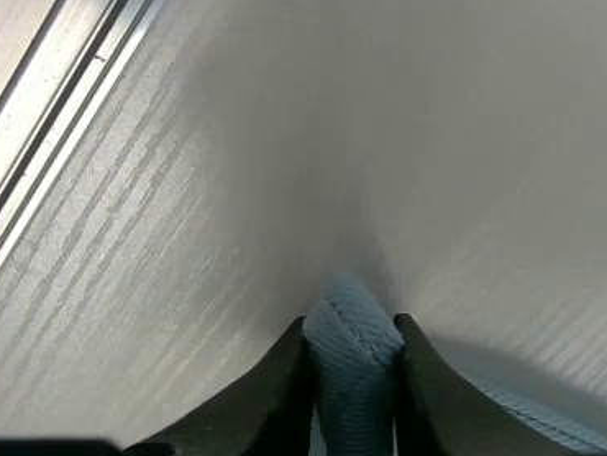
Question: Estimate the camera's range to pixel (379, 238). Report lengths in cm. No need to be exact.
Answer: About 14 cm.

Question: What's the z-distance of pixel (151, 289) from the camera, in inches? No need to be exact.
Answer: About 6 in.

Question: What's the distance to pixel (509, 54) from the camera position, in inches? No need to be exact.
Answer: About 5 in.

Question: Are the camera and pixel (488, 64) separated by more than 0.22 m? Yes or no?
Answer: No.

